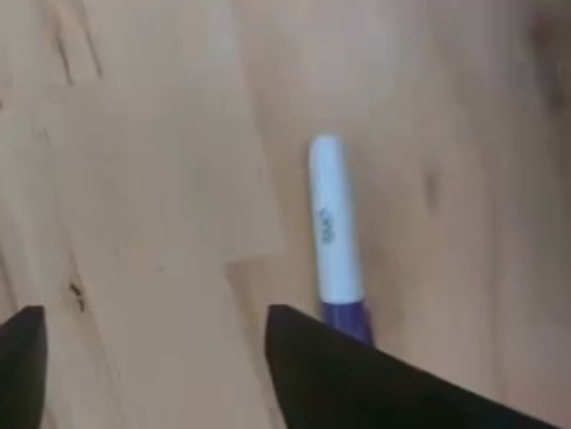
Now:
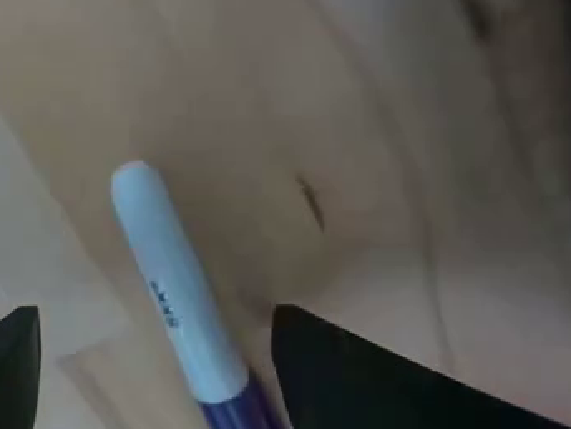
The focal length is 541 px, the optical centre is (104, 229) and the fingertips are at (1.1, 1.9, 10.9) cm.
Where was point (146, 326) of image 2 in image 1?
[297, 250]
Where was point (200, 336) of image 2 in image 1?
[342, 253]
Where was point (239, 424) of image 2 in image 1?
[350, 323]
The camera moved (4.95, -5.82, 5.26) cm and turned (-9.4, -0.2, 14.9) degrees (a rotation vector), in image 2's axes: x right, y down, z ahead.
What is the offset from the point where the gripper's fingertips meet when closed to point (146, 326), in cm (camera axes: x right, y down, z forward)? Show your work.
In image 1: (297, 250)
Lens distortion: small
With the camera's turn undone = (297, 250) rotated by (9.4, 0.2, -14.9) degrees = (289, 110)
Parallax in y = 110 - 326 = -216 px
Pixels from centre = 110 - 229 = -119 px
Depth = (focal length × move down - pixels from centre × move ahead) / parallax = (541 × (-5.82) - (-119) × 5.26) / (-216) = (-3148.62 - (-625.94)) / (-216) = -2522.68 / (-216) = 11.7 cm
Right of the camera = (x - centre x) × depth / focal length = (146 - 104) × 11.7 / 541 = 0.9 cm
Down from the camera = (y - centre y) × depth / focal length = (326 - 229) × 11.7 / 541 = 2.1 cm
Offset = (right, down, depth) - fingertips = (0.9, 2.1, 11.7) - (1.1, 1.9, 10.9) = (-0.2, 0.2, 0.8) cm
Between the fingers? maybe
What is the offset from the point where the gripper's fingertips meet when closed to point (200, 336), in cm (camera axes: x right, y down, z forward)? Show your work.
In image 1: (342, 253)
Lens distortion: small
With the camera's turn undone = (342, 253) rotated by (9.4, 0.2, -14.9) degrees = (334, 101)
Parallax in y = 101 - 336 = -235 px
Pixels from centre = 101 - 229 = -128 px
Depth = (focal length × move down - pixels from centre × move ahead) / parallax = (541 × (-5.82) - (-128) × 5.26) / (-235) = (-3148.62 - (-673.28)) / (-235) = -2475.34 / (-235) = 10.5 cm
Right of the camera = (x - centre x) × depth / focal length = (200 - 104) × 10.5 / 541 = 1.9 cm
Down from the camera = (y - centre y) × depth / focal length = (336 - 229) × 10.5 / 541 = 2.1 cm
Offset = (right, down, depth) - fingertips = (1.9, 2.1, 10.5) - (1.1, 1.9, 10.9) = (0.8, 0.2, -0.4) cm
Between the fingers? yes
